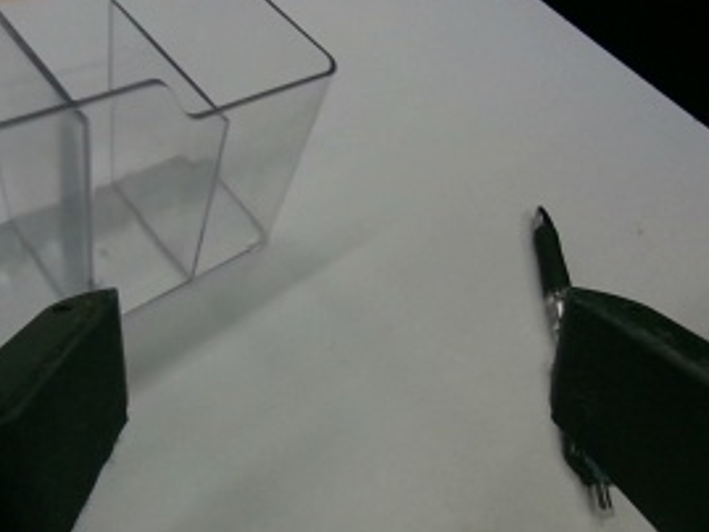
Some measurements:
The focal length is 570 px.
Question: pixel <552, 77> or pixel <665, 238> nearer to camera
1: pixel <552, 77>
2: pixel <665, 238>
Answer: 2

Question: Looking at this photo, is pixel <423, 138> or pixel <156, 183> farther from where the picture was taken?
1: pixel <423, 138>
2: pixel <156, 183>
Answer: 1

Question: i need the depth for pixel <201, 119>
1: 0.145 m
2: 0.309 m
3: 0.068 m
4: 0.032 m
Answer: 1

